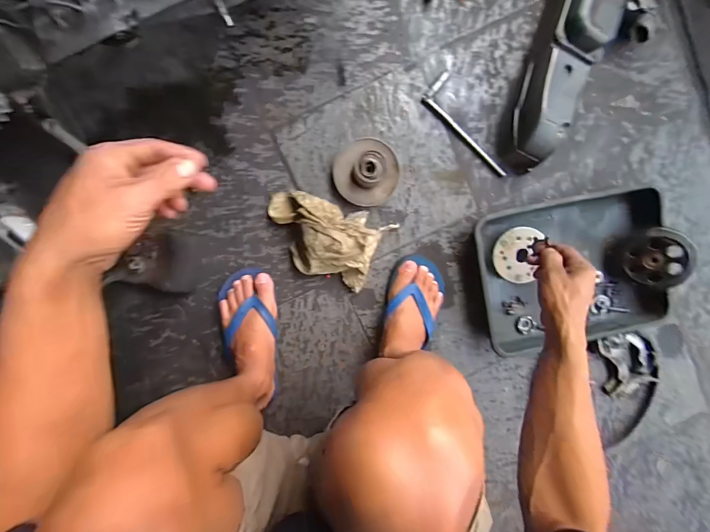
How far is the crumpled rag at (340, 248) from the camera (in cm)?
60.7
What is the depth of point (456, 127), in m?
0.624
